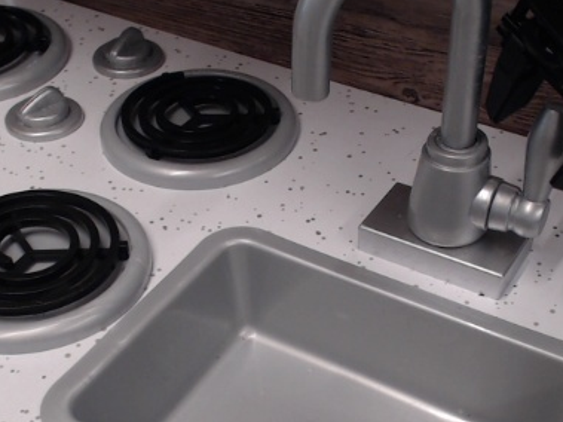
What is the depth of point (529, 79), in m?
0.463
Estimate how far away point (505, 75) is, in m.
0.449
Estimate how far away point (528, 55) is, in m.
0.433
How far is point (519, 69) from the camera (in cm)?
44.0
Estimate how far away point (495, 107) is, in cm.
46.9
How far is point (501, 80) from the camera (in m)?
0.454
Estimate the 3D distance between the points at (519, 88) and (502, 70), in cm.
1.9
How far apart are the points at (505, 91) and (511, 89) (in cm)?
0.4
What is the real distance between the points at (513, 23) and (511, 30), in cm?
0.4
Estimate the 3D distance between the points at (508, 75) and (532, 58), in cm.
1.4
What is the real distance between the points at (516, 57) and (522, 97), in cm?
4.5
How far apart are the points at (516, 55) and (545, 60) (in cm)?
1.4
